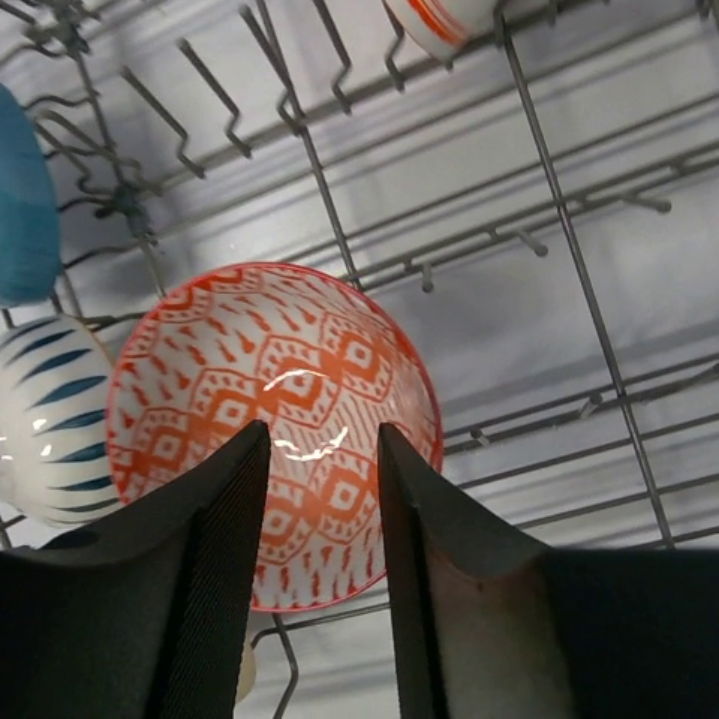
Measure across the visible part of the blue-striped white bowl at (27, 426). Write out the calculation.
Real span ≈ 9.8 cm
Opposite edges: (33, 321), (43, 523)
Span in pixels = √((43 - 33)² + (523 - 321)²) = 202 px
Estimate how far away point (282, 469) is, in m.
0.24
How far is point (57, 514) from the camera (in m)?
0.28
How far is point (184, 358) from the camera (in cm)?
22.3
